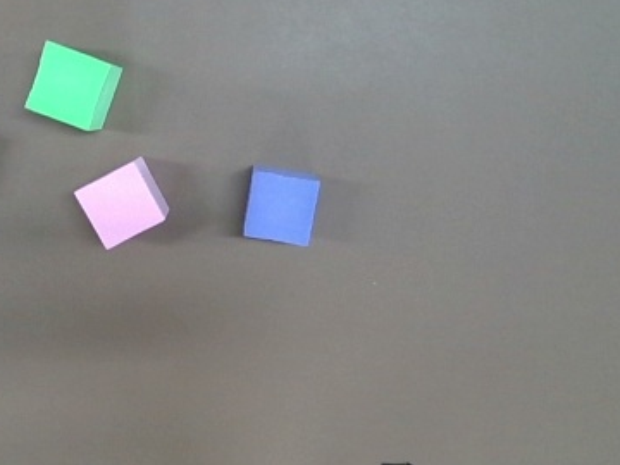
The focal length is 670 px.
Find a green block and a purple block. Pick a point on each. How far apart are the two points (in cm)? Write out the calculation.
Green block: pixel (73, 90), depth ≈ 57.7 cm
Purple block: pixel (123, 202), depth ≈ 59.3 cm
Difference across the image ≈ 10.5 cm
Depth difference = 59.3 − 57.7 = 1.6 cm
Straight-line distance = √(difference across the image² + depth difference²) = √(10.5² + 1.6²) = 10.6 cm
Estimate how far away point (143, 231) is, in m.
0.66
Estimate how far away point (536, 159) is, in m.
0.64
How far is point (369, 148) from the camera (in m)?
0.64
